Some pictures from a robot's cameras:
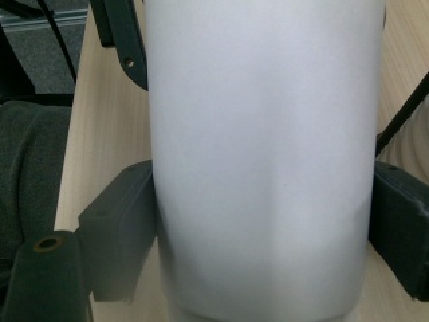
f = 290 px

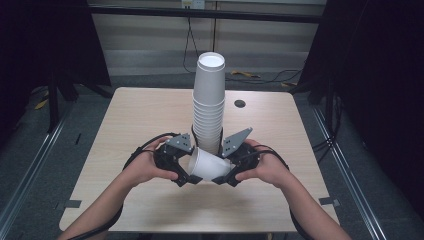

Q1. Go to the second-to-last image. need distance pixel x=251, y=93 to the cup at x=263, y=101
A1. Going straight from pixel x=251, y=93 to the cup at x=263, y=101 covers 0.3 centimetres.

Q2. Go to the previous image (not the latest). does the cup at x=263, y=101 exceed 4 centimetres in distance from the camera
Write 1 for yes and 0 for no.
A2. 1

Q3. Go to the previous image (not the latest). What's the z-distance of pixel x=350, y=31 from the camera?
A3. The z-distance from the camera to pixel x=350, y=31 is 6.4 centimetres.

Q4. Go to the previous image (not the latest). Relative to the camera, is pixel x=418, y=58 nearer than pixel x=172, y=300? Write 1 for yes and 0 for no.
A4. 0

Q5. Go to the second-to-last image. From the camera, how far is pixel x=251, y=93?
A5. The distance from the camera to pixel x=251, y=93 comes out to 6.4 centimetres.

